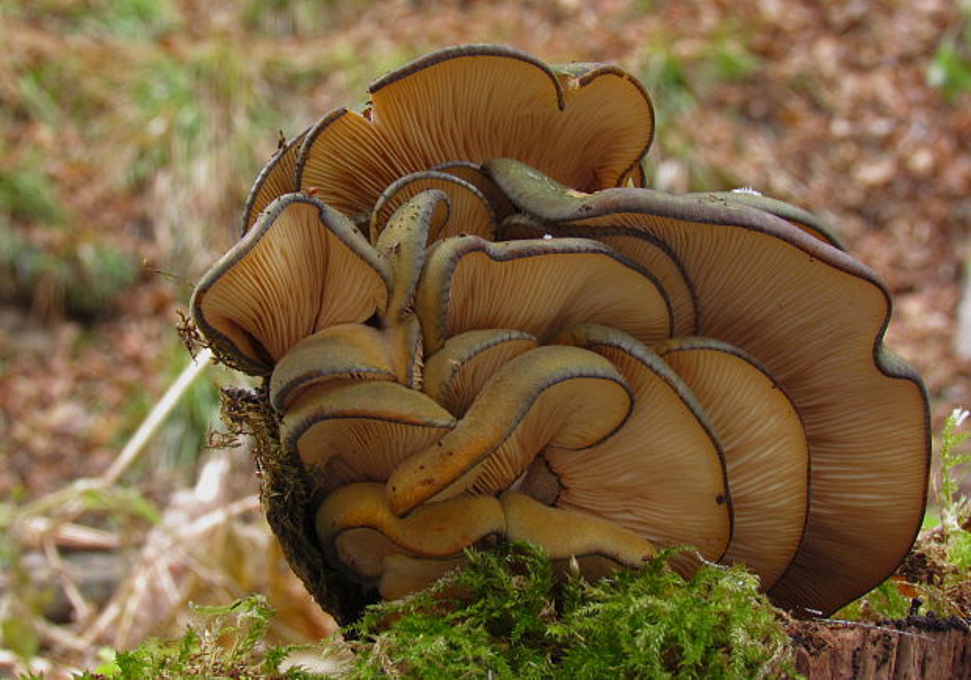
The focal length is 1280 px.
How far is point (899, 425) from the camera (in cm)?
30.6
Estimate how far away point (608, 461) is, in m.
0.301
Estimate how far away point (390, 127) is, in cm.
32.2
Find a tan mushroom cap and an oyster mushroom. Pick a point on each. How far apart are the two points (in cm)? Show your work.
Tan mushroom cap: pixel (804, 356), depth ≈ 30.6 cm
Oyster mushroom: pixel (555, 347), depth ≈ 28.8 cm
Difference in the image plane ≈ 6.1 cm
Depth difference = 30.6 − 28.8 = 1.8 cm
Total distance = √(difference in the image plane² + depth difference²) = √(6.1² + 1.8²) = 6.4 cm
